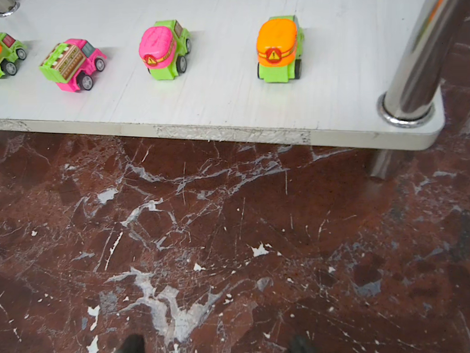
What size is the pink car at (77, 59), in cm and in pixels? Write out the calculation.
Physical size ~ 4.5 cm
Edge pixels: (59, 86), (89, 43)
Apparent size = sqrt((89 - 59)**2 + (86 - 43)**2) = 52 px
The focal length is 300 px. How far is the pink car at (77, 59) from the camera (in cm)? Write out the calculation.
Distance from the camera = focal length * physical size / apparent size = 300 * 4.5 / 52 = 26.0 cm
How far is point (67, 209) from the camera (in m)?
0.300
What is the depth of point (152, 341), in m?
0.219
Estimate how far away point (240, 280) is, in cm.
22.6
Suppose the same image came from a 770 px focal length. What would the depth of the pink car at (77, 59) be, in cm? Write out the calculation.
Distance from the camera = focal length * physical size / apparent size = 770 * 4.5 / 52 = 66.6 cm
